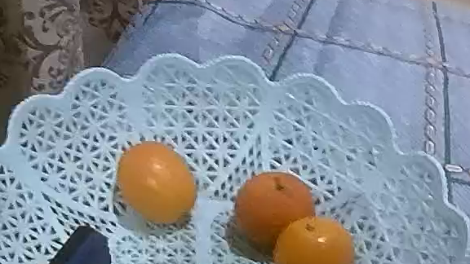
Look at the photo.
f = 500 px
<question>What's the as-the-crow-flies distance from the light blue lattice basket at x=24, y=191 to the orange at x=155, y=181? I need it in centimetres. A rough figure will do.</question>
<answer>6</answer>
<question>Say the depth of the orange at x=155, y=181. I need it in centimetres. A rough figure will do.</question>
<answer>23</answer>
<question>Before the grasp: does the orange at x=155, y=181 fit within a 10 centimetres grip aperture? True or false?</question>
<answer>true</answer>
